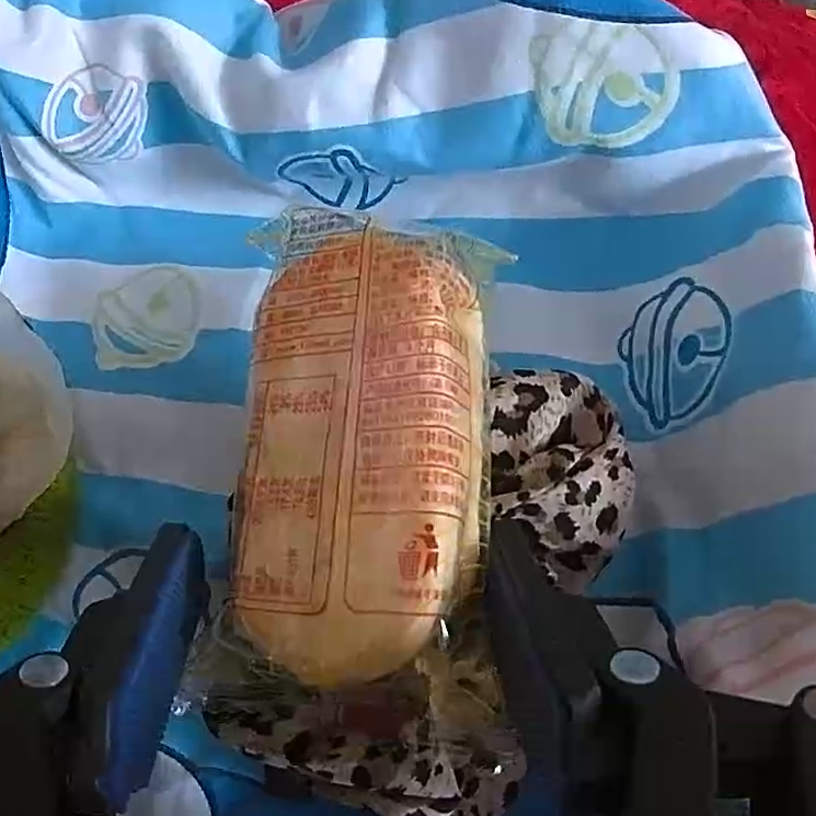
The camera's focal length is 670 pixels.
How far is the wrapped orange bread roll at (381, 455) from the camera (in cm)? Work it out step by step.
Physical span: about 4.1 cm
Edges: (245, 440), (486, 468)
Span in the image = sqrt((486 - 245)^2 + (468 - 440)^2) = 243 px
Distance from the camera = focal length * physical span / span in the image = 670 * 4.1 / 243 = 11.3 cm
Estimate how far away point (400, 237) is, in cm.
12.2
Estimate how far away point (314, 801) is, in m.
0.114
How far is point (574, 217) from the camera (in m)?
0.175
